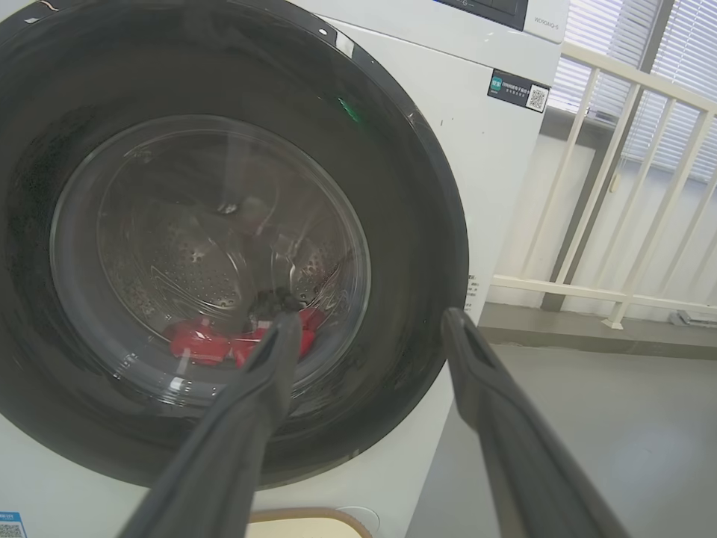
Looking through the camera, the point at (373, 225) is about 343 millimeters away.
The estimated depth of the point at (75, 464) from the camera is 402 millimeters.
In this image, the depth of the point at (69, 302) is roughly 353 millimeters.
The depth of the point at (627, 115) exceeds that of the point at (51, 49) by 980 millimeters.
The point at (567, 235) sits 1480 millimeters from the camera.
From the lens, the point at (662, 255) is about 1539 millimeters away.
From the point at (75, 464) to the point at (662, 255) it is 2035 millimeters.
